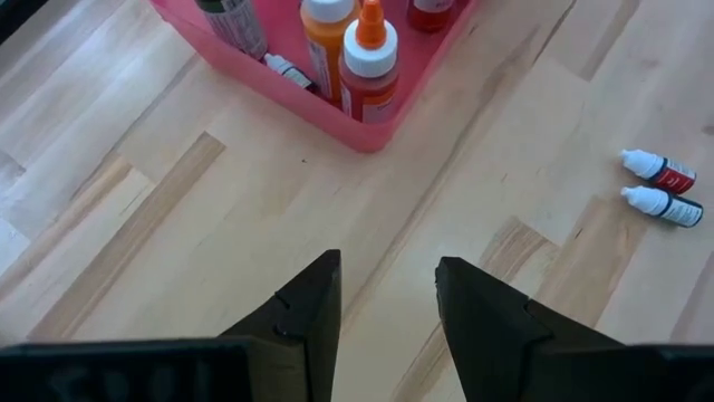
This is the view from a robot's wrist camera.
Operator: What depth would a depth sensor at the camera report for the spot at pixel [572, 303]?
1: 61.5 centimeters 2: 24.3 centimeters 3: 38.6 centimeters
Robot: 2
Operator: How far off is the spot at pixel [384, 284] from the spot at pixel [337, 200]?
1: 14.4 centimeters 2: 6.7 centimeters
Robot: 2
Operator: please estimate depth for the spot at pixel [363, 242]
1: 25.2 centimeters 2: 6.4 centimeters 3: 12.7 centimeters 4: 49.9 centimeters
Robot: 1
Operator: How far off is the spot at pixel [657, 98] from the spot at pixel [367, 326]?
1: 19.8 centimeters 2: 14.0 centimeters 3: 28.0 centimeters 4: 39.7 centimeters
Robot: 3
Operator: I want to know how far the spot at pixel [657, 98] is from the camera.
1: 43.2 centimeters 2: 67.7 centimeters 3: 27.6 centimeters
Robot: 3
